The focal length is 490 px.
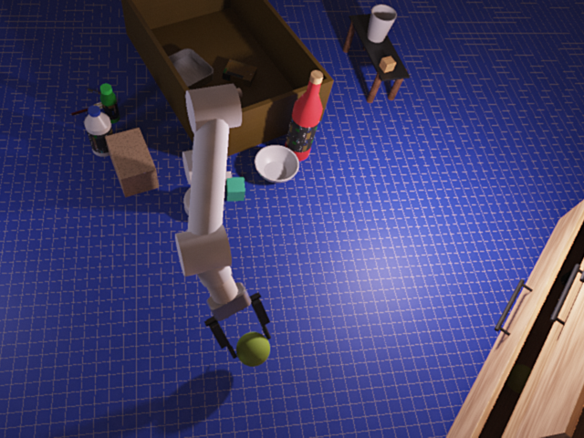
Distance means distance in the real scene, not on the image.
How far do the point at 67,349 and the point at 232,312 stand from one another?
416 millimetres

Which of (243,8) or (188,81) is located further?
(243,8)

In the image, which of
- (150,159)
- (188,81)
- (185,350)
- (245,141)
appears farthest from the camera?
(188,81)

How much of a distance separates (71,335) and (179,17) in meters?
1.12

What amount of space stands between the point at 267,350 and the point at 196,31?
1141mm

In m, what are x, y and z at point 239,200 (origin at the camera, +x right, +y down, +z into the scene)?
(-0.145, -0.051, 1.350)

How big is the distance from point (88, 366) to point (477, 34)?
1.73 meters

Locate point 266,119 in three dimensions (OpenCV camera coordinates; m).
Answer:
(-0.071, -0.278, 1.381)

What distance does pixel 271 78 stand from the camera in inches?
63.19

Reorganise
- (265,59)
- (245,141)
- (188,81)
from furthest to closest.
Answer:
(265,59) > (188,81) > (245,141)

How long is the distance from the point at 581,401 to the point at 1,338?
112.3 centimetres

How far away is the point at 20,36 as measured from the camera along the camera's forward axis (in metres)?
1.54

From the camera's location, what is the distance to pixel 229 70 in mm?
1557

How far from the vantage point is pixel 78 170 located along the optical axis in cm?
132.1

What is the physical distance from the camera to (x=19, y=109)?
139.4 cm

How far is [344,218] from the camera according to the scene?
54.25 inches

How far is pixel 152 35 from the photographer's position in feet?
4.56

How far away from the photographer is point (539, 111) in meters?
1.72

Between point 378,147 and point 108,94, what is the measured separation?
2.645 feet

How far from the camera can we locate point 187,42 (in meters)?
1.63

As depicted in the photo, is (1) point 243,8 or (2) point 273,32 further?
(1) point 243,8

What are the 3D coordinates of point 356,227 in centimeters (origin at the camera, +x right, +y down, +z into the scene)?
(17.6, 2.4, 136.9)

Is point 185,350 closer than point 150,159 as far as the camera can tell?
Yes
